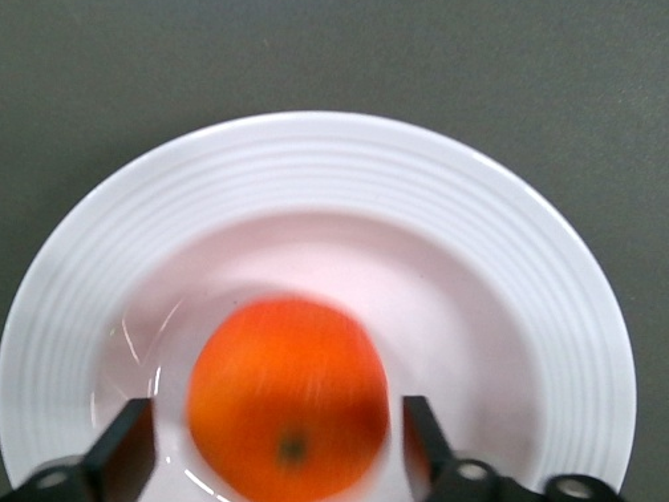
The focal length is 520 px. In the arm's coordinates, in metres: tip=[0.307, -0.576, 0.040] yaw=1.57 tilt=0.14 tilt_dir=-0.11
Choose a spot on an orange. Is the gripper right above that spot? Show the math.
Orange: at (288, 403)
Spot straight below the gripper: (279, 437)
Offset right in the picture: about 0.005 m
Offset up in the picture: about 0.021 m
Picture right, in the arm's axes = (cos(yaw), sin(yaw)) = (cos(1.57), sin(1.57)) = (0.001, 1.000)
Picture up, in the arm's axes = (-sin(yaw), cos(yaw)) = (-1.000, 0.001)
Move = offset right * picture right + offset up * picture up = 0.005 * (0.001, 1.000) + 0.021 * (-1.000, 0.001) = (-0.021, 0.005) m
Target = tip + move = (0.307, -0.576) + (-0.021, 0.005) = (0.286, -0.571) m
Distance to move = sqrt((-0.021)^2 + 0.005^2) = 0.022 m
Lined up (within 0.02 m)? 0.022 >= 0.02, so no
